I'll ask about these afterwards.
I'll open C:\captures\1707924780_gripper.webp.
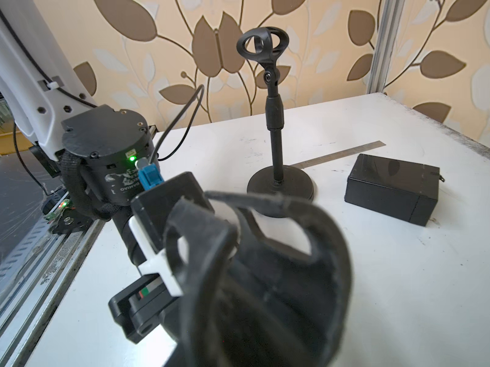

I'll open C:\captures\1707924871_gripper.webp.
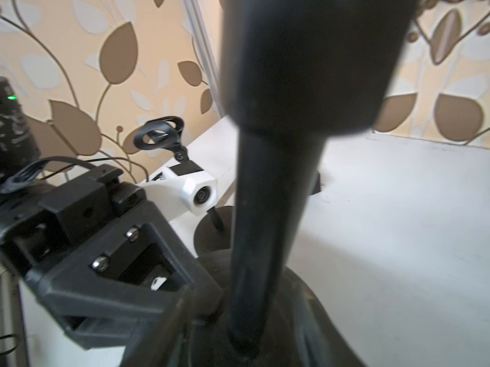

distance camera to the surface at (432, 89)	39.7 centimetres
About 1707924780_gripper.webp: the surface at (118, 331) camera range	23.0 centimetres
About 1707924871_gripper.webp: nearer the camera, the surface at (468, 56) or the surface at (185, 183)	the surface at (185, 183)
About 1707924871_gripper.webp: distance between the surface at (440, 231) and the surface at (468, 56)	28.0 centimetres
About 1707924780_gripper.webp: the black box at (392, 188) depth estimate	27.5 centimetres
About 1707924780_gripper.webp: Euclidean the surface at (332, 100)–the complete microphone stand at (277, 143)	47.8 centimetres
